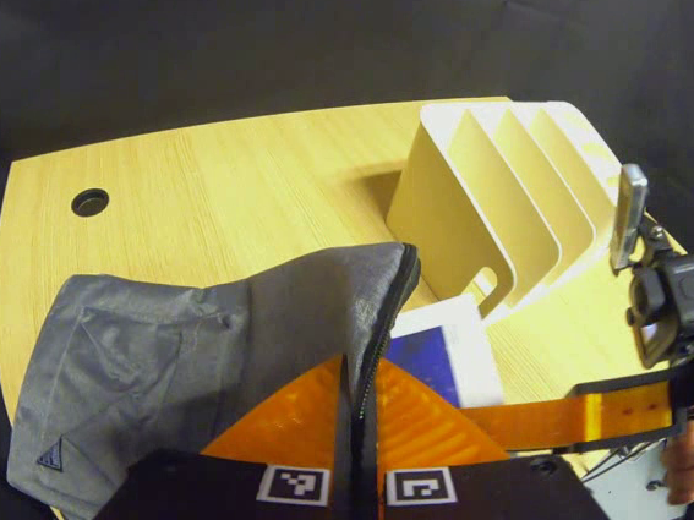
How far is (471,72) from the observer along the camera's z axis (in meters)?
0.756

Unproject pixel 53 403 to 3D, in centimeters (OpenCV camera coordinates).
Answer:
(-25.8, 15.9, 25.5)

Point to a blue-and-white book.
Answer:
(447, 357)

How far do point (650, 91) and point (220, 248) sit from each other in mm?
1497

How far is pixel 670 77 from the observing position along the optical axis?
87.1cm

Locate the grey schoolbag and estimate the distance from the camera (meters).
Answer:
(181, 370), 0.329 meters

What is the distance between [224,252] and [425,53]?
0.566 meters

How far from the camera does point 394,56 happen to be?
24.57 inches

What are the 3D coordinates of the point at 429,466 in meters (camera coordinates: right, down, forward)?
(0.019, 0.056, 0.079)

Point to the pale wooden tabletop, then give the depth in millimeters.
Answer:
(231, 186), 522 millimeters

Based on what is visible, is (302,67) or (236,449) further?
(302,67)

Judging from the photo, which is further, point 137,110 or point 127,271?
point 137,110

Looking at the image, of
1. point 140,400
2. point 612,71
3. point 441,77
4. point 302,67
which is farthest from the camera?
point 612,71

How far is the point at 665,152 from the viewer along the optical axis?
3.338 ft

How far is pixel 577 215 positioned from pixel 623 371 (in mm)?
280

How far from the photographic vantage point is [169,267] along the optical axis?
421 mm

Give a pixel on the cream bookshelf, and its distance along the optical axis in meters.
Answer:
(513, 198), 0.403 meters

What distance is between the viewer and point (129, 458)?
25.5cm

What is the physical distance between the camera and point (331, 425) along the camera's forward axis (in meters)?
0.099

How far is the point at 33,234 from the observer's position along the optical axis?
0.394 metres

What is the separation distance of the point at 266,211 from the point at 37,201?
1.130ft
